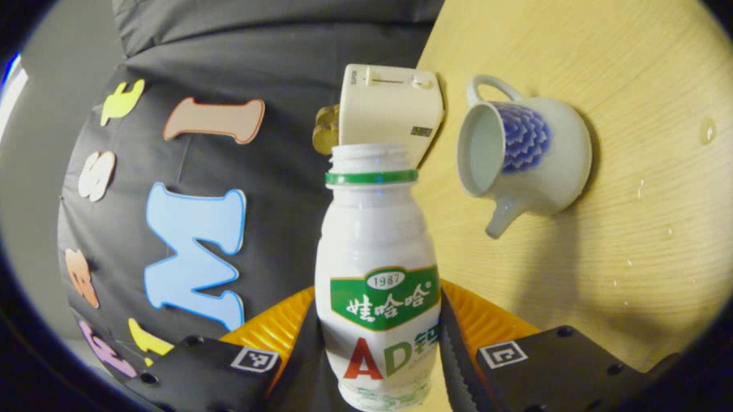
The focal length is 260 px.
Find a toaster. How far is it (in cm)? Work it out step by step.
Position in the image: (389, 108)
Opposite edges: (339, 105), (441, 123)
Apparent span = √((441 − 339)² + (123 − 105)²) = 104 px
Real span ≈ 14.0 cm
Distance = focal length × real span / apparent span = 260 × 14.0 / 104 = 35.0 cm
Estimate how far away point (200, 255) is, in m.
0.426
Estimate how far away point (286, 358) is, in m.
0.064
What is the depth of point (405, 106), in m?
0.327
